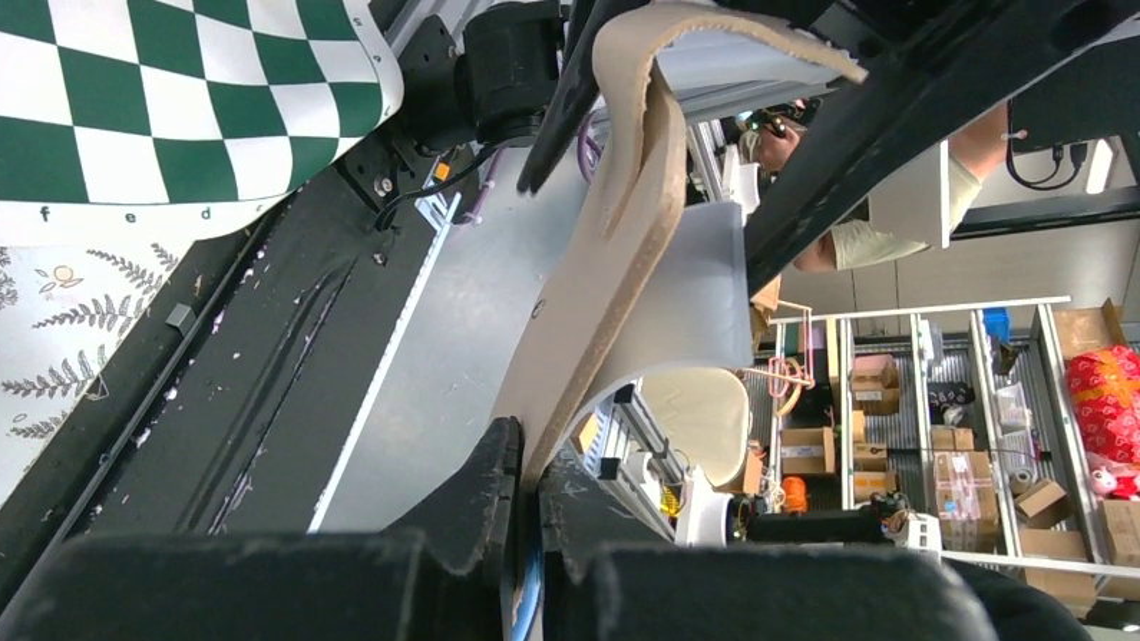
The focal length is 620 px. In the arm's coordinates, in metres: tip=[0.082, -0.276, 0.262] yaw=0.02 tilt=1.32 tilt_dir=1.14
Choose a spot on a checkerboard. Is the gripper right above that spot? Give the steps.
Checkerboard: pixel (124, 103)
Spot straight below the gripper: (47, 444)
Offset right in the picture ≈ 0.009 m
Offset up in the picture ≈ 0.172 m
Picture right, in the arm's axes = (cos(yaw), sin(yaw)) = (cos(0.02), sin(0.02)) = (1.000, 0.020)
Picture up, in the arm's axes = (-sin(yaw), cos(yaw)) = (-0.020, 1.000)
Move = offset right * picture right + offset up * picture up = 0.009 * (1.000, 0.020) + 0.172 * (-0.020, 1.000) = (0.006, 0.172) m
Goal = tip + move = (0.082, -0.276) + (0.006, 0.172) = (0.088, -0.104) m
Length of the move = sqrt(0.006^2 + 0.172^2) = 0.172 m
Lined up (within 0.02 m)? 0.172 >= 0.02, so no
